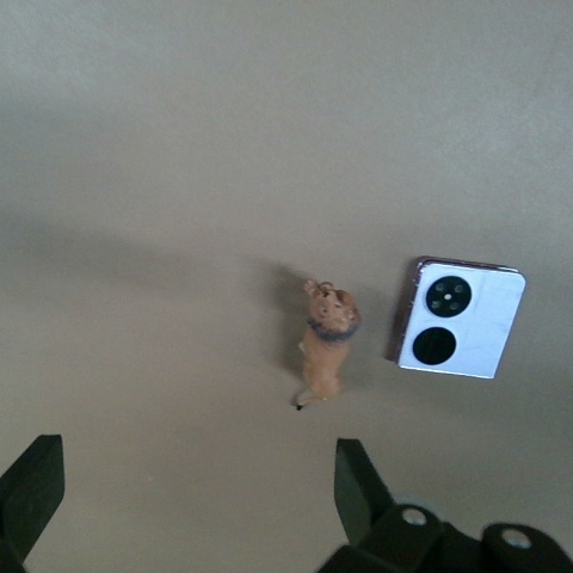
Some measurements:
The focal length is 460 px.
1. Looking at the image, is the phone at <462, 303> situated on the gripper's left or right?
That's right.
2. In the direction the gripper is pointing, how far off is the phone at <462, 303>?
About 17 centimeters along the axis.
